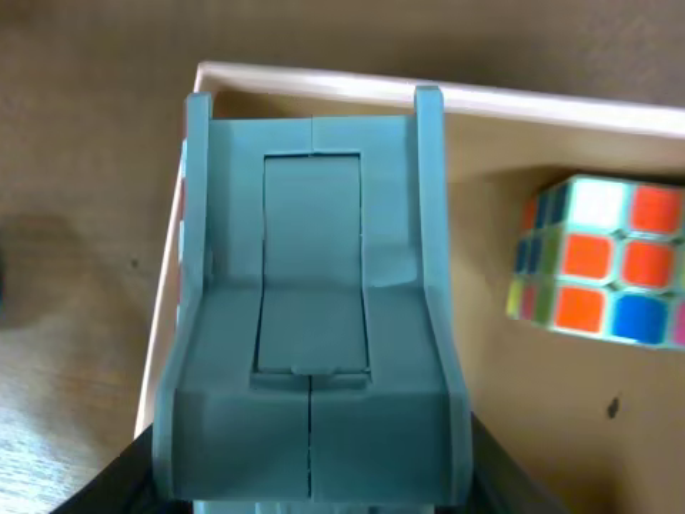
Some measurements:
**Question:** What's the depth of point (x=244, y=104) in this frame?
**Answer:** 0.153m, roughly.

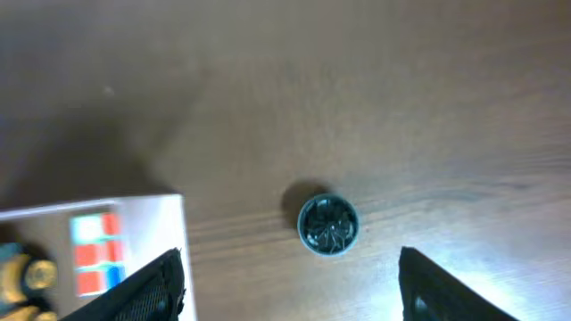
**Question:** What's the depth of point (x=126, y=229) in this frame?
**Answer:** 0.171m, roughly.

